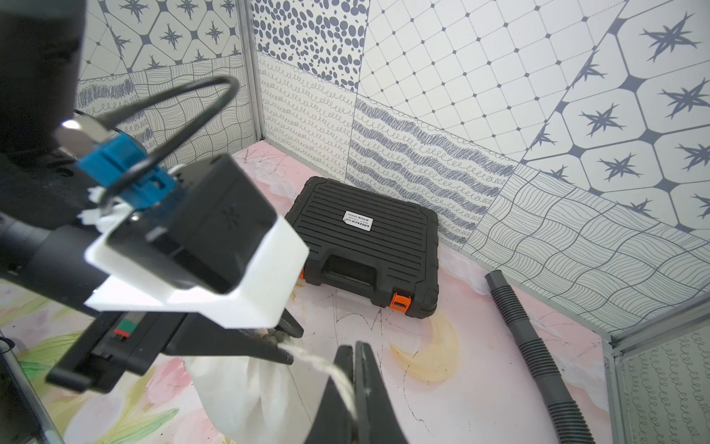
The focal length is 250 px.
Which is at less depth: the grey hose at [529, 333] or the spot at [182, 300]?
the spot at [182, 300]

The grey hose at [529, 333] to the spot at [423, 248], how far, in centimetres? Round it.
26cm

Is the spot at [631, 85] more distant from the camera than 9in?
yes

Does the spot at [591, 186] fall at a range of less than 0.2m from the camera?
no

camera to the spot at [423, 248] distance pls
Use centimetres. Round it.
57cm

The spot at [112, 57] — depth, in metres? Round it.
0.54m

